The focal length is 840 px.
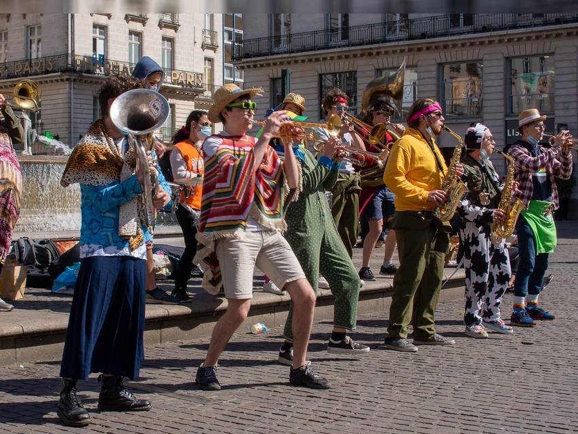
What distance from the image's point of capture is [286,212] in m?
6.20

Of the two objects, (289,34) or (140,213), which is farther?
(289,34)

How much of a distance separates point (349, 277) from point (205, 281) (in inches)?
55.1

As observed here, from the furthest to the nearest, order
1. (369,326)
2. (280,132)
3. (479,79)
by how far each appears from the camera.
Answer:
1. (479,79)
2. (369,326)
3. (280,132)

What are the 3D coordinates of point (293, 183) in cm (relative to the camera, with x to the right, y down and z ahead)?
(3, -21, 533)

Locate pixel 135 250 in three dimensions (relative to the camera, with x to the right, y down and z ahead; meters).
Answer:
(-0.84, 0.18, 4.58)

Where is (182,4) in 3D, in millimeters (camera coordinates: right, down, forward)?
(-177, -353, 1392)

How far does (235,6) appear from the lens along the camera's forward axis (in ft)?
4.31

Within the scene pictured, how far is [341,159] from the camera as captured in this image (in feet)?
19.2

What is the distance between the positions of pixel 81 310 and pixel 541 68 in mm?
35790

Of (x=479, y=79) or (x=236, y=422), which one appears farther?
(x=479, y=79)

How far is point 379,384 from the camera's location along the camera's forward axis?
543 centimetres

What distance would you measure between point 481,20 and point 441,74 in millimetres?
3553

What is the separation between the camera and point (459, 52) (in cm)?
3946

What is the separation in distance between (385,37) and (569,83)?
9.73 meters

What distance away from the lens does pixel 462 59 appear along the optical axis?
129ft

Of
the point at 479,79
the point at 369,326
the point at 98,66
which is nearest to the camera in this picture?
the point at 369,326

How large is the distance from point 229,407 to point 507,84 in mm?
35604

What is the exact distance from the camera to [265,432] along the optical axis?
423 cm

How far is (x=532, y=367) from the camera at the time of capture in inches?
238

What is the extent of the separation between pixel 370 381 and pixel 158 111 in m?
2.37

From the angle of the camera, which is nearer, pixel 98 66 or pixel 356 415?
pixel 356 415

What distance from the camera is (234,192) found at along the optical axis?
5066mm
